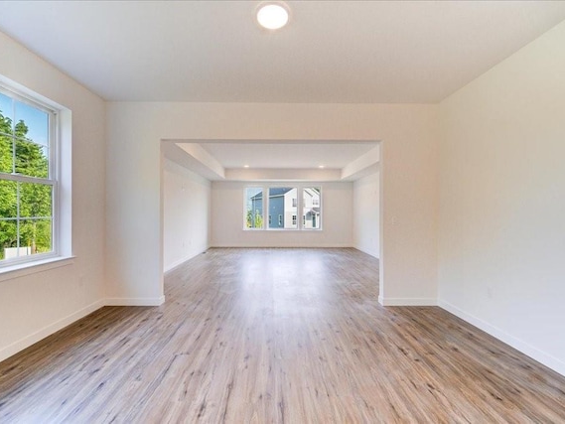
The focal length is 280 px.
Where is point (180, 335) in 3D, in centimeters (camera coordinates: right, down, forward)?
(-100, 120, 275)

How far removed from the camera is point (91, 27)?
2125 mm

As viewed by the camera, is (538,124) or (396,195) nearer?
(538,124)

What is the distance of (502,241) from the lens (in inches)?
104

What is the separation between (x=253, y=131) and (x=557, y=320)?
3393mm

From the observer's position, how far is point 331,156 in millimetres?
6780

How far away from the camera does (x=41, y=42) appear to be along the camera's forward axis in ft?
7.67

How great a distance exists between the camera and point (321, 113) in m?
3.62

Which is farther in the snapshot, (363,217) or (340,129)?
(363,217)

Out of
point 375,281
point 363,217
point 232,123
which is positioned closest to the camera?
point 232,123

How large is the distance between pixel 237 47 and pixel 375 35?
1.12 m

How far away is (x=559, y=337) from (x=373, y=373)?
4.65 ft

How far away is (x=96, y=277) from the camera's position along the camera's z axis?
11.3 ft

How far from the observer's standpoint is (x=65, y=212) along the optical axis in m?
3.00

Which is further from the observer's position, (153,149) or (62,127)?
(153,149)

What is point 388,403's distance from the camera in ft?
5.79

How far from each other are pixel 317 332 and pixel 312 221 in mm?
7018

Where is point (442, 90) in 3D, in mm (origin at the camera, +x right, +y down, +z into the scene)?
(1837, -1393, 3248)

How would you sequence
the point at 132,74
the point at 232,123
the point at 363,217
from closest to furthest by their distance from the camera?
the point at 132,74
the point at 232,123
the point at 363,217

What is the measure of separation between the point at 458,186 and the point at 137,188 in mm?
3913

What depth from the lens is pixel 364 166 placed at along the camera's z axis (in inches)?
265

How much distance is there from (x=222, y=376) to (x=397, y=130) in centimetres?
338

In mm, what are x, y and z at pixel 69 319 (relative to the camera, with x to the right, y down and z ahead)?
(-2256, 1133, 2964)
